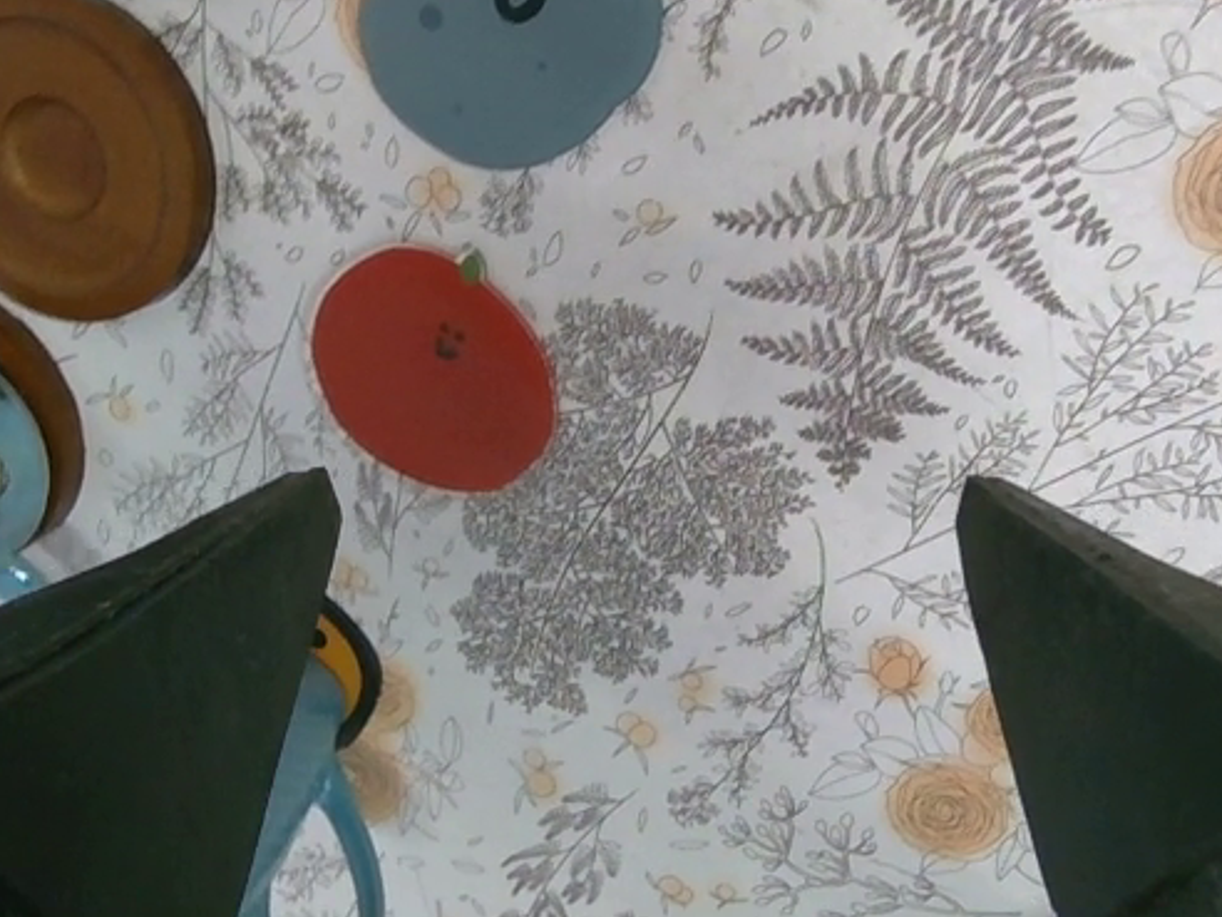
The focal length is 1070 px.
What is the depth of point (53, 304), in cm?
35.8
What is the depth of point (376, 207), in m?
0.330
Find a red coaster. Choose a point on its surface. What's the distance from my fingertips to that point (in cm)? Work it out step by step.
Where the fingertips would meet: at (642, 497), depth ~ 14.9 cm
Red coaster: at (423, 344), depth ~ 34.0 cm
Ahead = object depth - fingertip depth = 34.0 - 14.9 = 19.1 cm
Right of the fingertips ~ -7.3 cm
Down from the fingertips ~ -2.4 cm
Total distance = sqrt(ahead**2 + right**2 + down**2) = sqrt(19.1**2 + (-7.3)**2 + (-2.4)**2) = 20.6 cm
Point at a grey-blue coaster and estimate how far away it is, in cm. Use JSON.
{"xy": [510, 8], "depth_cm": 30.0}
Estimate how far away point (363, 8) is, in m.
0.310
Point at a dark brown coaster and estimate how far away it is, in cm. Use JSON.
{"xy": [58, 125], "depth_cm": 34.2}
